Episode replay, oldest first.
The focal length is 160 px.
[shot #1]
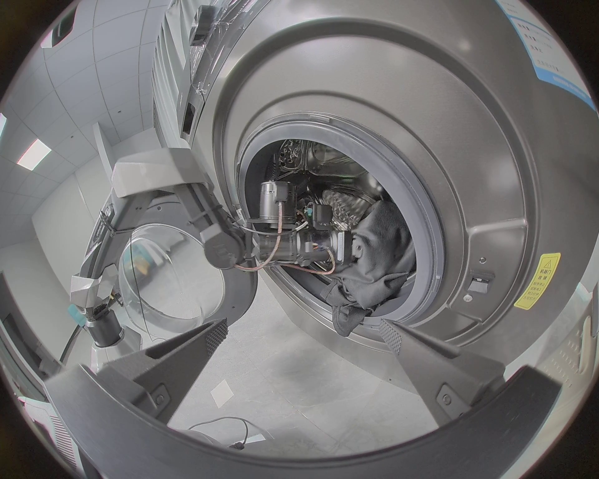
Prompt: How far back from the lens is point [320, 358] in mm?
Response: 494

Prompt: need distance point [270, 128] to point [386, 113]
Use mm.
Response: 111

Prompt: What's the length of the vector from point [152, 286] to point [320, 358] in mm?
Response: 581

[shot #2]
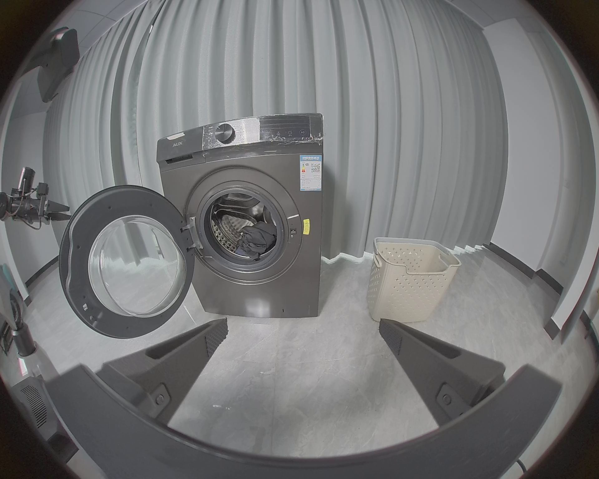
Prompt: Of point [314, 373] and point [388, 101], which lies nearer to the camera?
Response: point [314, 373]

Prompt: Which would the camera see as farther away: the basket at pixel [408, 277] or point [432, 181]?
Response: point [432, 181]

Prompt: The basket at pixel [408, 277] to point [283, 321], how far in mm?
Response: 606

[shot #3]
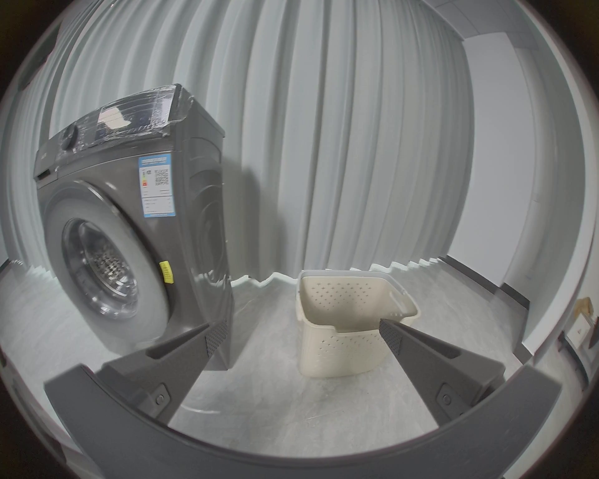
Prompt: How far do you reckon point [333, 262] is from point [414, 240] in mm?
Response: 783

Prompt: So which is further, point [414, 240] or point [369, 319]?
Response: point [414, 240]

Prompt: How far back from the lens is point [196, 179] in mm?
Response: 322

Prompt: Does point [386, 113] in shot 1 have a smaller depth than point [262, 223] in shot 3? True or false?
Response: true

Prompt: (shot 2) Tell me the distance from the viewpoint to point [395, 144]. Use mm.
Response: 909

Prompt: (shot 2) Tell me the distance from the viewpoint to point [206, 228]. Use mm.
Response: 581

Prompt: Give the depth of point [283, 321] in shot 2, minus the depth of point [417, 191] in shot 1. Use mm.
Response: 658

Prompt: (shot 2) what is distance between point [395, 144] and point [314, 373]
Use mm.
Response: 1360

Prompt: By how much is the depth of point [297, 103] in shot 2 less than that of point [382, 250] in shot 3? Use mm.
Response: 414

